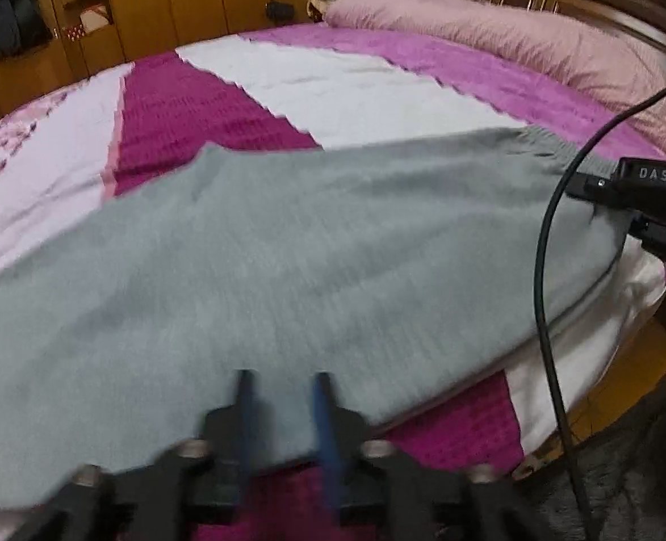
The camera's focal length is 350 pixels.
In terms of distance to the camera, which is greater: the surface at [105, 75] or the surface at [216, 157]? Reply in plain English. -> The surface at [105, 75], it's more distant.
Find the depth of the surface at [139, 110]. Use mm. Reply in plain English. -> Approximately 428 mm.
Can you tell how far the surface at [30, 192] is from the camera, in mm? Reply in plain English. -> 269 mm.
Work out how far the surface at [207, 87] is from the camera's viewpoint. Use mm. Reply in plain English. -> It's 486 mm away.
